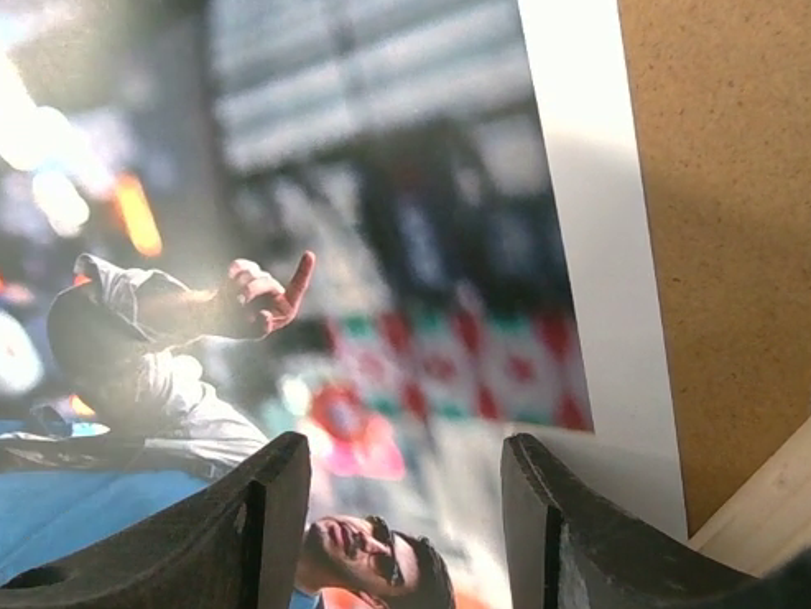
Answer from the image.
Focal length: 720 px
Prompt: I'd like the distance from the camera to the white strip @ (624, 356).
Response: about 12.9 cm

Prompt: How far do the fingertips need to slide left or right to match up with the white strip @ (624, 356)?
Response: 4.1 cm right

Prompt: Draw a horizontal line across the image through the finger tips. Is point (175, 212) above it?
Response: yes

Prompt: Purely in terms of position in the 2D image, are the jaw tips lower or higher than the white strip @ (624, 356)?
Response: lower

